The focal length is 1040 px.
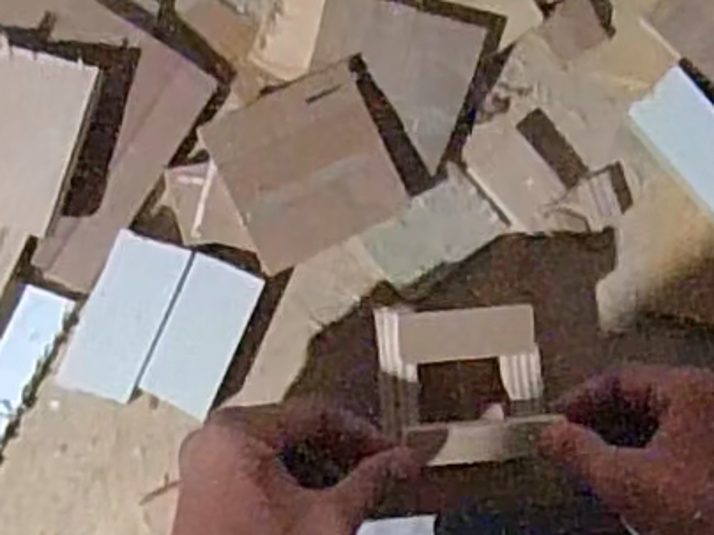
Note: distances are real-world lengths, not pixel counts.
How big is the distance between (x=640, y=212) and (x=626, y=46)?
0.09 metres

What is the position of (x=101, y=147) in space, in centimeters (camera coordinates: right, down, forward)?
(-12.8, -6.1, 53.7)

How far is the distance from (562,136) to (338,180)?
128 millimetres

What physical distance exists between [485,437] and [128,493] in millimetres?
189

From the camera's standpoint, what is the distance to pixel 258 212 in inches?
20.80

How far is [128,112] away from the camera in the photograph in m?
0.54

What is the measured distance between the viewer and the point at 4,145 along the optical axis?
52.7 cm

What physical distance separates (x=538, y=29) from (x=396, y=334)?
18.3 centimetres

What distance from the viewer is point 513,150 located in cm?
55.9

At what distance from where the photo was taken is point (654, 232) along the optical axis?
0.56 m

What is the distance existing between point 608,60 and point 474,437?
0.22m

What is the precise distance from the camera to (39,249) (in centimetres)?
53.7

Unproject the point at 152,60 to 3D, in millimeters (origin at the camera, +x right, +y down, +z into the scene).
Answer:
(-102, -104, 532)

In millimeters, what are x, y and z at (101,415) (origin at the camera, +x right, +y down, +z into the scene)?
(-132, 77, 553)

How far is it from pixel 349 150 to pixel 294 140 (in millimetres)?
28

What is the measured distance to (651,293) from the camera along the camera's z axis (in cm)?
56.2

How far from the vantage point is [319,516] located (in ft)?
1.50

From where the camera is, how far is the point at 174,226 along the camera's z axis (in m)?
0.54
